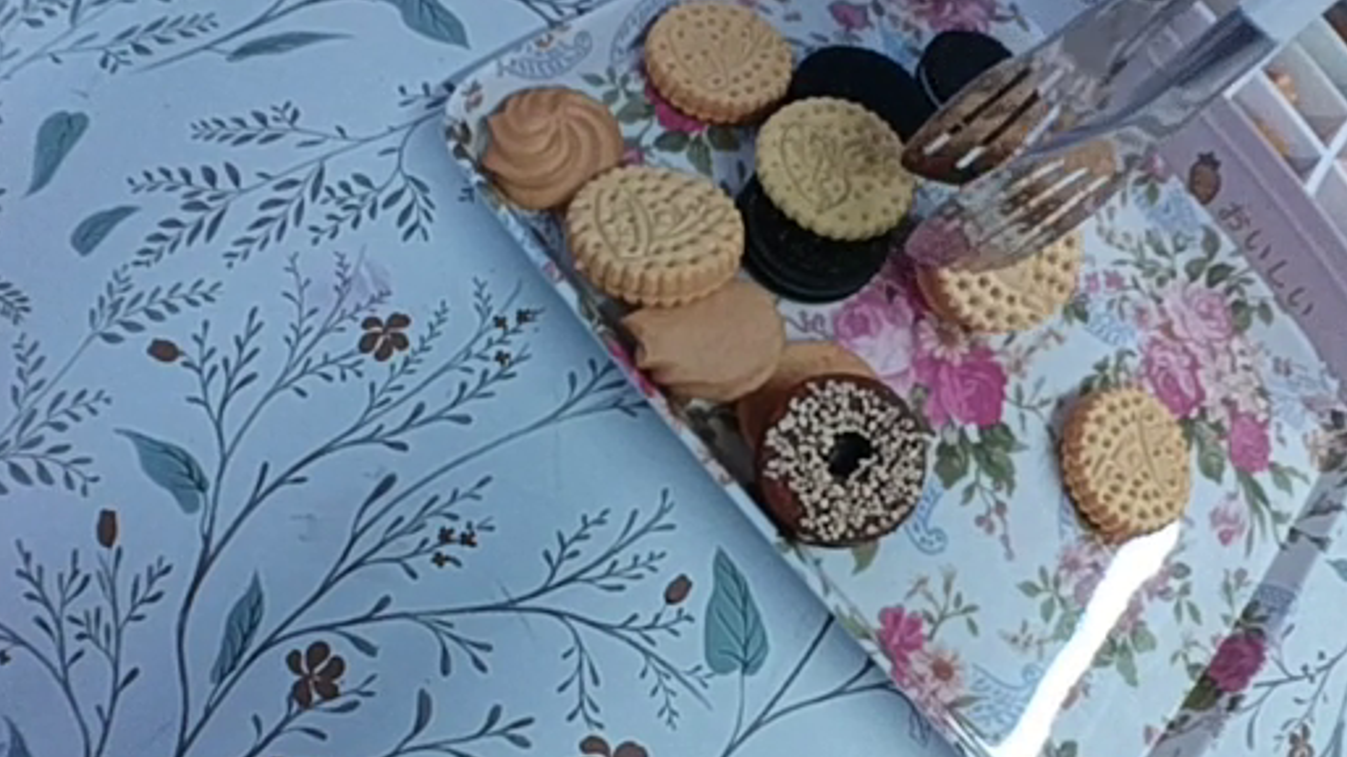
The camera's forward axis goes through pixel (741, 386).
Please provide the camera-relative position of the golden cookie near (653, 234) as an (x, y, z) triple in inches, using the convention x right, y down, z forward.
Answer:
(-0.9, -1.5, 9.0)
